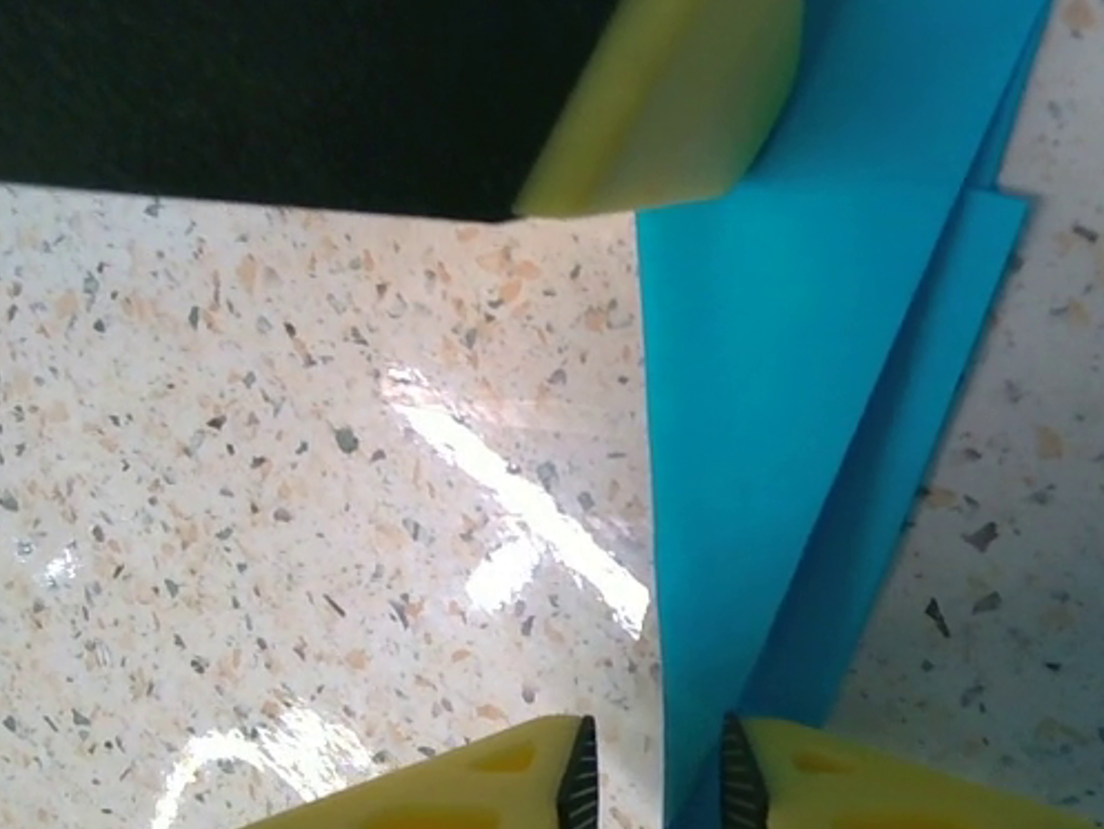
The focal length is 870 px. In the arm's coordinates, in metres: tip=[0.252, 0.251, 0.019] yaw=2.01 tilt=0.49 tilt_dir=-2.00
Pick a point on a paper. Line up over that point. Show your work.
Paper: at (809, 316)
Spot straight below the gripper: (689, 719)
Gap right in the image ≈ 0.014 m
Gap up in the image ≈ 0.046 m
Image right, in the arm's axes = (cos(yaw), sin(yaw)) = (cos(2.01), sin(2.01)) = (-0.425, 0.905)
Image up, in the arm's axes = (-sin(yaw), cos(yaw)) = (-0.905, -0.425)
Move = gap right × image right + gap up × image up = 0.014 × (-0.425, 0.905) + 0.046 × (-0.905, -0.425) = (-0.048, -0.007) m
Goal = tip + move = (0.252, 0.251) + (-0.048, -0.007) = (0.204, 0.244) m
Distance to move = √((-0.048)² + (-0.007)²) = 0.049 m
Lined up to begin with (within 0.02 m)? 0.049 ≥ 0.02, so no
